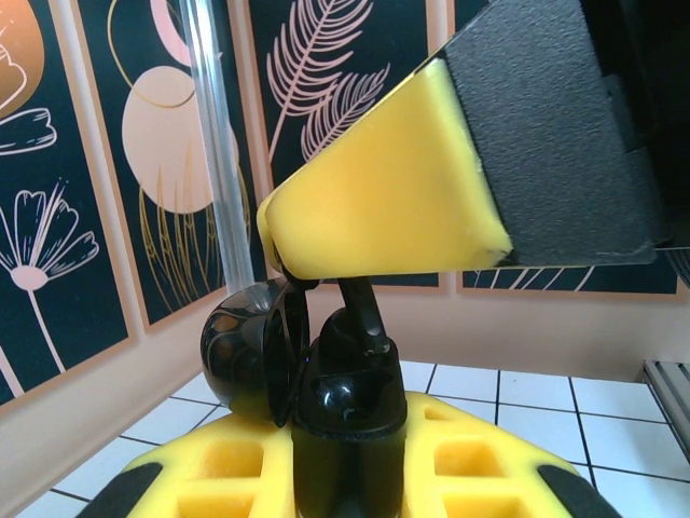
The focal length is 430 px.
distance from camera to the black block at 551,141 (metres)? 0.068
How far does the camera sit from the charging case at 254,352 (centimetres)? 7.8
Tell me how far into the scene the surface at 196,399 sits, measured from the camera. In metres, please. 0.673
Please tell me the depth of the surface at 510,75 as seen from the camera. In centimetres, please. 6.6
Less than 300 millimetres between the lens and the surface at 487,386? no
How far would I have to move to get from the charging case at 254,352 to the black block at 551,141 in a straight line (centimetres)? 6.2
